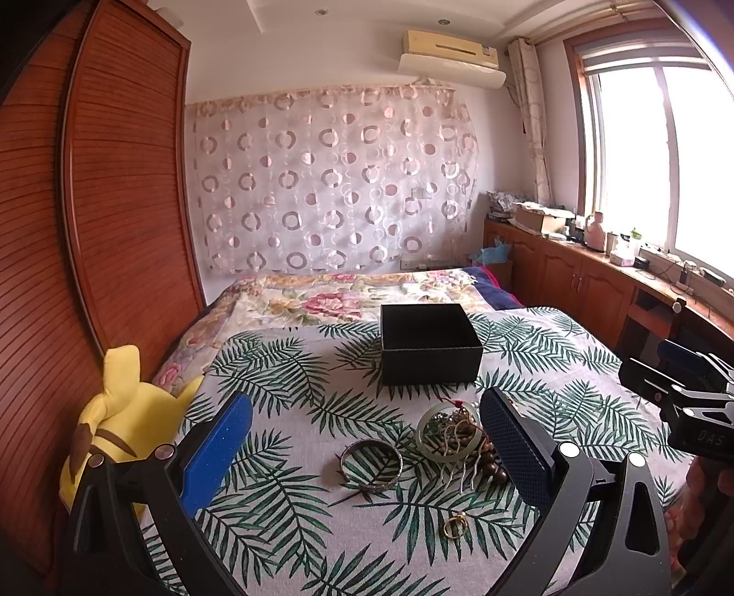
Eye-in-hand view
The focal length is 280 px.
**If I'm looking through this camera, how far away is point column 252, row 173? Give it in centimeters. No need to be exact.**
About 185 cm

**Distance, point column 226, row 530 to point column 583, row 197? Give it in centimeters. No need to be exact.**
About 236 cm

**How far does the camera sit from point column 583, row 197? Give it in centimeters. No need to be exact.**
About 146 cm

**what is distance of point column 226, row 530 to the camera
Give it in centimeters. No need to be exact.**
About 17 cm

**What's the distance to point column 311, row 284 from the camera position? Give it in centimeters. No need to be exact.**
About 149 cm

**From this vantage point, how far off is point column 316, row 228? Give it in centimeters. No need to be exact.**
About 211 cm

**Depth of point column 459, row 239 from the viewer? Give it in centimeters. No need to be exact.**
About 226 cm

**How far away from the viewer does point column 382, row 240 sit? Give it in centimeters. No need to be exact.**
About 223 cm

